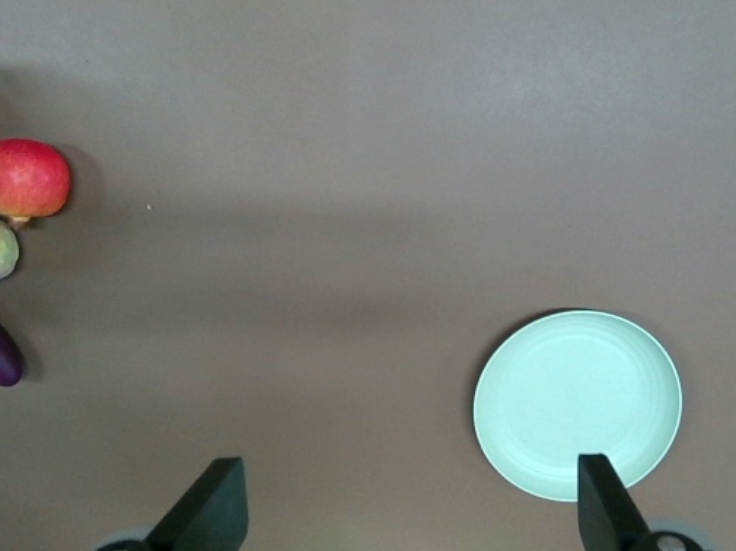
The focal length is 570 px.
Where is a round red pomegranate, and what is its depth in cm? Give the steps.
Location: (24, 171)
Edge pixels: (24, 139), (24, 222)
Size in pixels = 222 - 139 = 83 px
True size ≈ 8.0 cm
Distance from the camera = focal length · true size / size in pixels = 570 · 8.0 / 83 = 54.9 cm
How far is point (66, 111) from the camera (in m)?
0.569
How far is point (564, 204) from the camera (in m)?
0.584
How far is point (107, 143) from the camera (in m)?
0.576
